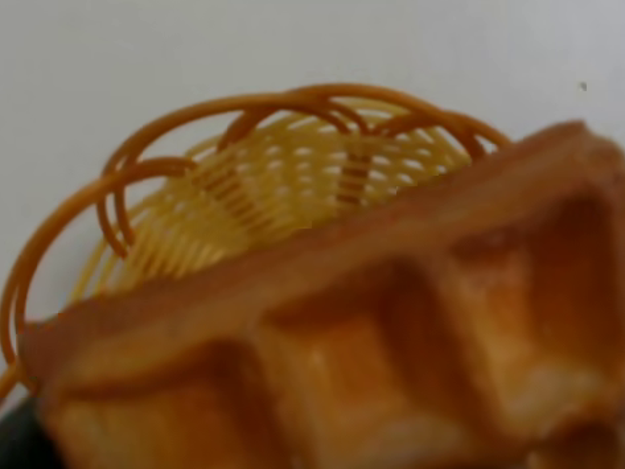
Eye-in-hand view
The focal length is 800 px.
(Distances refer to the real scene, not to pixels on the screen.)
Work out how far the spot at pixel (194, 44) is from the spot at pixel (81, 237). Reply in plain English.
Best guess: 5.8 cm.
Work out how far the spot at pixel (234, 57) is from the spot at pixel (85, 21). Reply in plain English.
Best guess: 4.1 cm.
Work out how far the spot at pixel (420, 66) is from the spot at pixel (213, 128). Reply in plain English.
Best guess: 5.6 cm.
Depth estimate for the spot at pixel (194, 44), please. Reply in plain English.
20.9 cm.
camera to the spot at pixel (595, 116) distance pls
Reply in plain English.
Maybe 20.6 cm.
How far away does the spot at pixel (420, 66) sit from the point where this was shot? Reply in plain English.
Roughly 20.7 cm from the viewpoint.
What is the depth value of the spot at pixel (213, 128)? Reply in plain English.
Around 20.8 cm.
